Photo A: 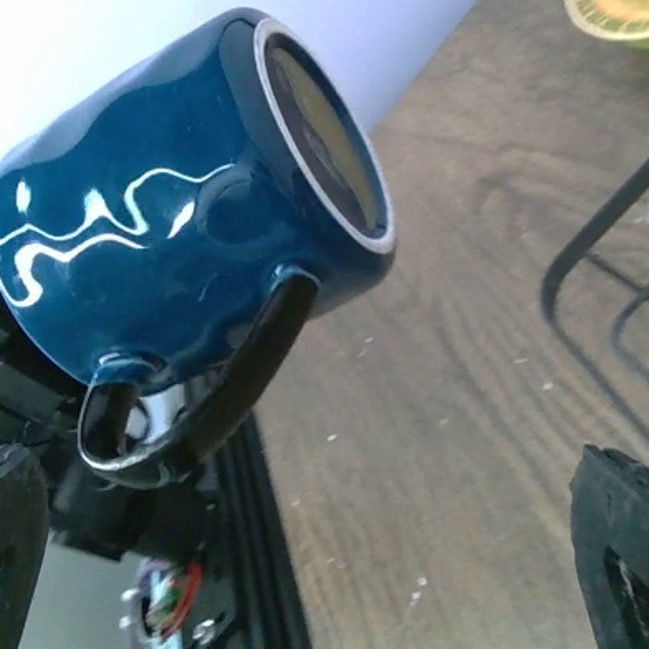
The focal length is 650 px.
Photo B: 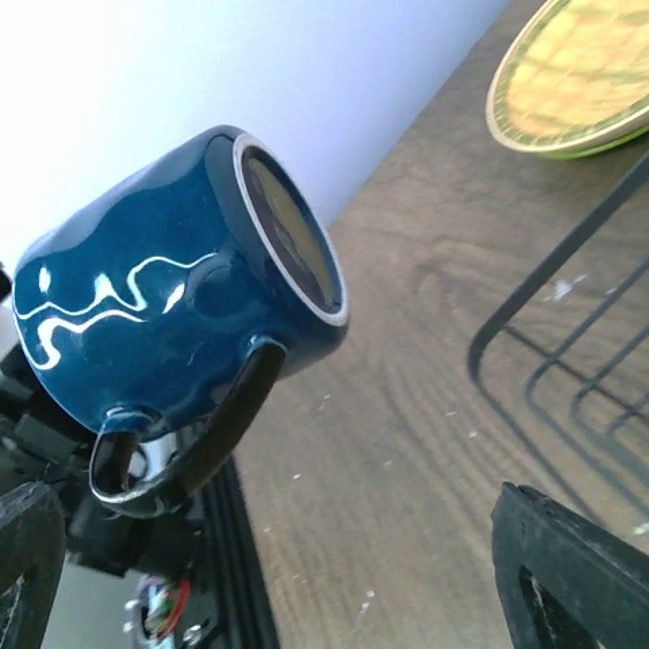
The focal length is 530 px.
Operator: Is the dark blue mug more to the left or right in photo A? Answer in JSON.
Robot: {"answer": "left"}
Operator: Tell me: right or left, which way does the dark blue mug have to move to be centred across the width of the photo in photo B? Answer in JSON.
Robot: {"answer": "right"}
